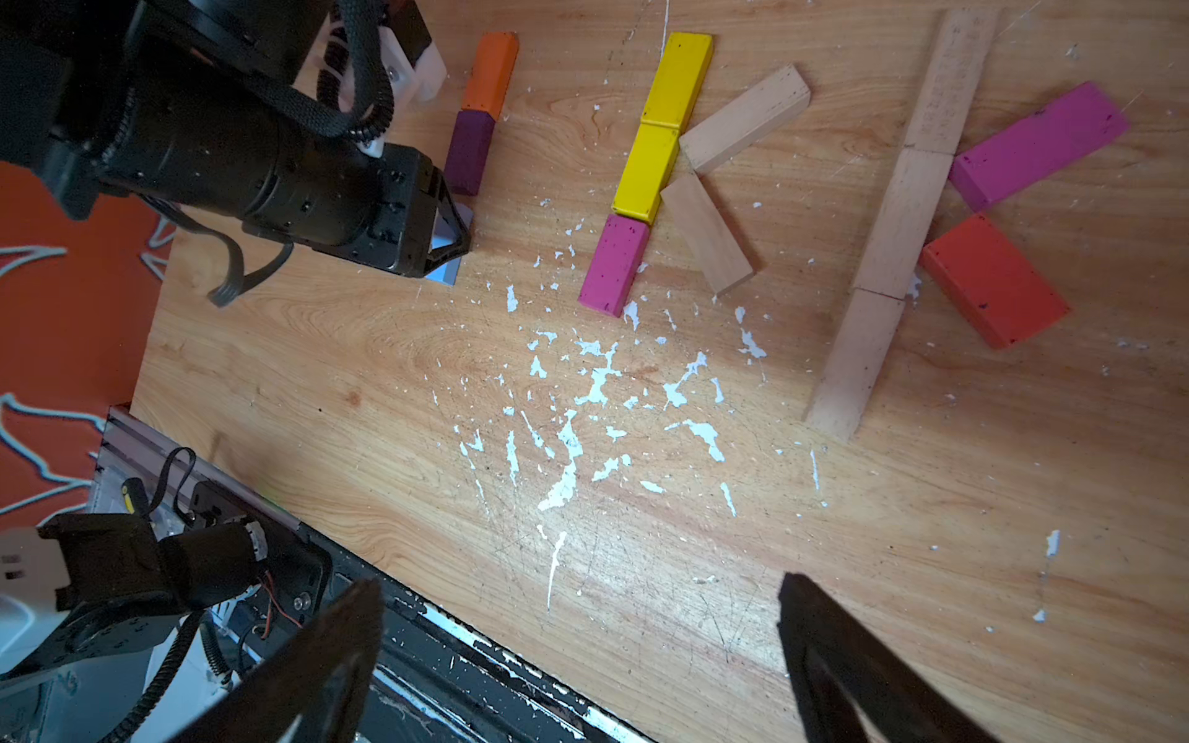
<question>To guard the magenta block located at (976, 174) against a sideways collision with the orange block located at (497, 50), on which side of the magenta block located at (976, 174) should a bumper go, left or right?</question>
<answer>Left</answer>
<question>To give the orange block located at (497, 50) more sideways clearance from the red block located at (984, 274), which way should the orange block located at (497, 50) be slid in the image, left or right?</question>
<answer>Left</answer>
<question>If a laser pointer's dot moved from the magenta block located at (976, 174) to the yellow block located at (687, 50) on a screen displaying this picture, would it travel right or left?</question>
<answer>Left</answer>
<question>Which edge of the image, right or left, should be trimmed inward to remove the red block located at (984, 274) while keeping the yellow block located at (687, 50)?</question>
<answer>Right</answer>
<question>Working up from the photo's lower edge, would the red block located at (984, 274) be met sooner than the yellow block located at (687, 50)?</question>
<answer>Yes</answer>
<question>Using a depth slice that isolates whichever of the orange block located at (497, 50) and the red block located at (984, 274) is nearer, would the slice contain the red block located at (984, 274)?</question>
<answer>Yes</answer>
